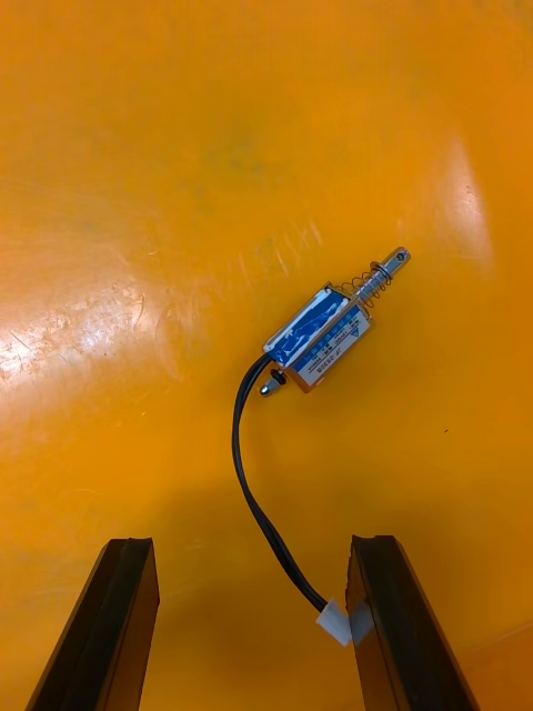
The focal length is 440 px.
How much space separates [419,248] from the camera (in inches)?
5.79

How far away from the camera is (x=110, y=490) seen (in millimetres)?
136

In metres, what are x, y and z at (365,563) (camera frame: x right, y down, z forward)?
(0.023, 0.047, 0.093)

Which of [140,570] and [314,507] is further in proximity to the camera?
[314,507]

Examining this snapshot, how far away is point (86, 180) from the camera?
0.13 meters

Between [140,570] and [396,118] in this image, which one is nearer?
[140,570]

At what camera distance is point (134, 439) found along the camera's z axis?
137mm

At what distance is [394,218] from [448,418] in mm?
70

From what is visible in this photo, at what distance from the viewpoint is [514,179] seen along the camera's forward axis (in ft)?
0.49

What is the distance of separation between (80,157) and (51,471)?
0.10 m

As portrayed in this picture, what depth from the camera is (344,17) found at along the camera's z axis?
0.14 m

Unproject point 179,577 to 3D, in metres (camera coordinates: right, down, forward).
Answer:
(-0.024, 0.074, 0.139)

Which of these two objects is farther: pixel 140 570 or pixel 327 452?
pixel 327 452

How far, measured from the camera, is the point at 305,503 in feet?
0.47

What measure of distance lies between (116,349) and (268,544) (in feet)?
0.26

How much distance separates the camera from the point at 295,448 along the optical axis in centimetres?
14.3

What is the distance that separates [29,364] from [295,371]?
0.08 meters

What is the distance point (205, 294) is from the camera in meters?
0.14

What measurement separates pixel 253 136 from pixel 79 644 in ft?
0.46

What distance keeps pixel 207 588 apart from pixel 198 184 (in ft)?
0.42

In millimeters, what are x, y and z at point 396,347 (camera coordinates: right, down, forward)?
(47, 1, 146)
